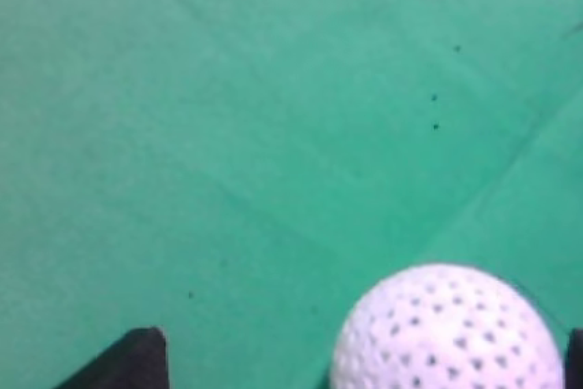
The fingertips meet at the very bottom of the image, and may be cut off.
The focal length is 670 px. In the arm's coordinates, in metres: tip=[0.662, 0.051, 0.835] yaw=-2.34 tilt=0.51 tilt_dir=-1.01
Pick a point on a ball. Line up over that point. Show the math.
Ball: pixel (449, 385)
Going straight down, the gripper lands at: (371, 381)
Gap right in the image ≈ 0.009 m
Gap up in the image ≈ 0.002 m
Image right, in the arm's axes = (cos(yaw), sin(yaw)) = (cos(-2.34), sin(-2.34)) = (-0.696, -0.718)
Image up, in the arm's axes = (-sin(yaw), cos(yaw)) = (0.718, -0.696)
Move = gap right · image right + gap up · image up = 0.009 · (-0.696, -0.718) + 0.002 · (0.718, -0.696) = (-0.005, -0.008) m
Target = tip + move = (0.662, 0.051) + (-0.005, -0.008) = (0.657, 0.043) m
Distance to move = √((-0.005)² + (-0.008)²) = 0.009 m
Lined up before the move (within 0.02 m)? 0.009 < 0.02, so yes
